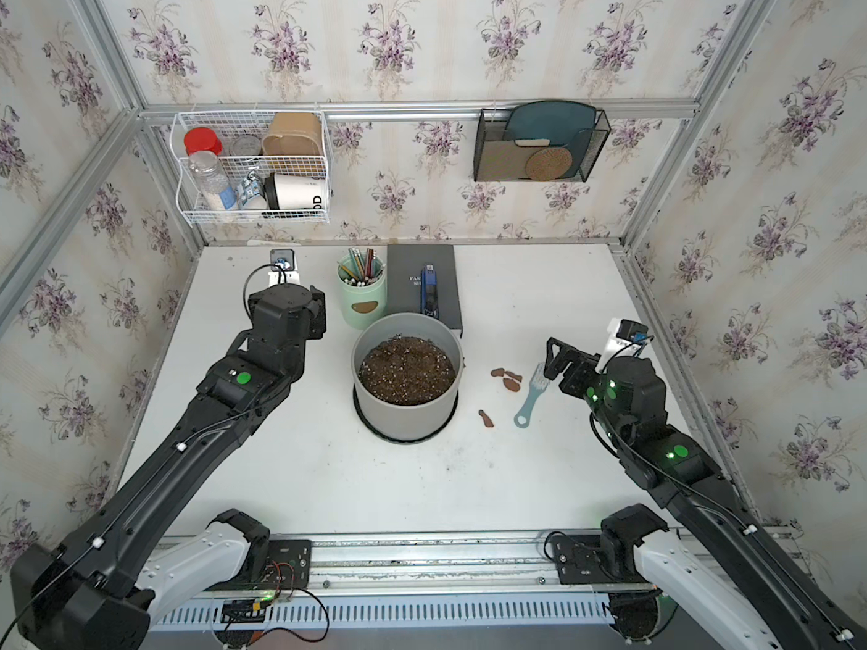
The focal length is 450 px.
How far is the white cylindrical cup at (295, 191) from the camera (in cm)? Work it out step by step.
Edges: (261, 191), (329, 191)
Physical size ≈ 13.7 cm
Size in pixels = 329 − 261 = 68 px
Depth = focal length × physical size / size in pixels = 450 × 13.7 / 68 = 90.7 cm
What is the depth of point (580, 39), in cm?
88.8
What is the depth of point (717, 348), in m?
0.966
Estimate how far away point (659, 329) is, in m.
1.090
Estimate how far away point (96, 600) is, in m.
0.369
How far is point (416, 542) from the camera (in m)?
0.778
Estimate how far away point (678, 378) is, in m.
1.001
